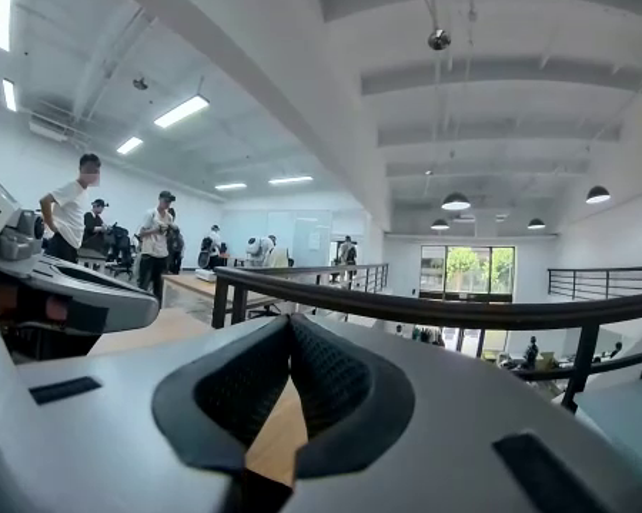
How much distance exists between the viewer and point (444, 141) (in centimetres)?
387.2

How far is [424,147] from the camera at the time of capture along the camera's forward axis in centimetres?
438.8

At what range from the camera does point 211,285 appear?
69.42 inches

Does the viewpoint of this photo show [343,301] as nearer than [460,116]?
Yes

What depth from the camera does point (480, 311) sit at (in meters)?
0.630

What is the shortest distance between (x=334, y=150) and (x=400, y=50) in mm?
1912

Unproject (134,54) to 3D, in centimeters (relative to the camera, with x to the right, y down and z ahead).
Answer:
(-266.5, -280.5, 152.7)

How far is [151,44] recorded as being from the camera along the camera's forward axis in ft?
4.829

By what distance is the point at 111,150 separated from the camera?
3.630 m

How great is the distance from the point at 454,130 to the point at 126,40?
5885mm

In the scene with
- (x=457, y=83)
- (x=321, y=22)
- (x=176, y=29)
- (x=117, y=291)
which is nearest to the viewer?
(x=117, y=291)

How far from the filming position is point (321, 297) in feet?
2.712

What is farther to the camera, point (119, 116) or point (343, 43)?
point (119, 116)

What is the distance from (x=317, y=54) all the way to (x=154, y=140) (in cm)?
532.3

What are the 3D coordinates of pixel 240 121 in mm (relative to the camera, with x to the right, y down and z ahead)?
(-1666, -2800, 3729)

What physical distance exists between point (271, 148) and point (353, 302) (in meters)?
5.260

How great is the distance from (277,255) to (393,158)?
393.6 centimetres

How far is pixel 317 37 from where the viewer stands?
1.491m

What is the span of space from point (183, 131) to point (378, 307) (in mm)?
5648

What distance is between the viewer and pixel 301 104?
55.67 inches

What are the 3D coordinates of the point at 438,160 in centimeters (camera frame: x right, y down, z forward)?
(307.7, -230.8, 487.0)

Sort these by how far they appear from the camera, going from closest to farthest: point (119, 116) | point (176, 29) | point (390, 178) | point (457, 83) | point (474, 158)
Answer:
point (176, 29) → point (457, 83) → point (119, 116) → point (474, 158) → point (390, 178)

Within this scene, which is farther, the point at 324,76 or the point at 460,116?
the point at 460,116
